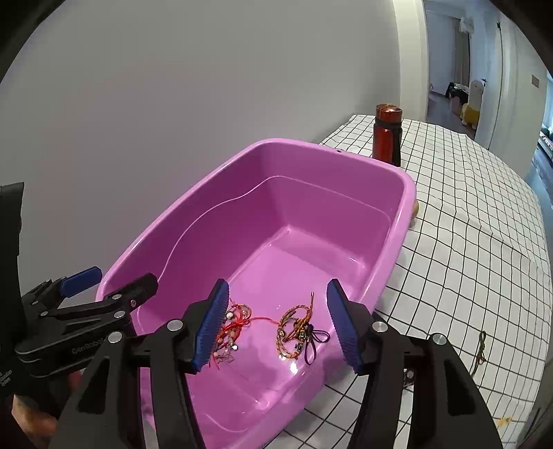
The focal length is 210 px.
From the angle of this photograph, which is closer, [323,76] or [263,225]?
[263,225]

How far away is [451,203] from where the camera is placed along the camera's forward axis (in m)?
0.381

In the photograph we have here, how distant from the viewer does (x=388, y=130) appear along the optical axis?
0.389m

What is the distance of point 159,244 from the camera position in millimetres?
249

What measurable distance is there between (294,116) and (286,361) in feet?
1.865

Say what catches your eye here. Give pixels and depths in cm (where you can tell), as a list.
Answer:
- orange-gold braided bracelet (294, 331)
- cloth (466, 241)
- pink plastic tub (408, 193): 18.8 cm
- red metal bottle (387, 135): 39.8 cm

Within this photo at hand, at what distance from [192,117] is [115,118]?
0.144 meters

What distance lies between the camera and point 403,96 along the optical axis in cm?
138.6

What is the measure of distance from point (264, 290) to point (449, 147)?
78.9cm

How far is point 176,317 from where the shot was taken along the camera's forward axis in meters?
0.300

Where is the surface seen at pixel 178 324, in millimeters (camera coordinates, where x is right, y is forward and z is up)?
(-41, 76, -37)

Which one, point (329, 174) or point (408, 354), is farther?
point (329, 174)

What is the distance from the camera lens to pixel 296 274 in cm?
36.5

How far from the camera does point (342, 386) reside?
235 millimetres

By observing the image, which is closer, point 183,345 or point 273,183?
point 183,345

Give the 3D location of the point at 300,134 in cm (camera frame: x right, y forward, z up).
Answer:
(6.8, 56.9, 29.4)

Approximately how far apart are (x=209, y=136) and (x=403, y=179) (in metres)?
0.341

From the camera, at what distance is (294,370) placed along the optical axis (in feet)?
0.862
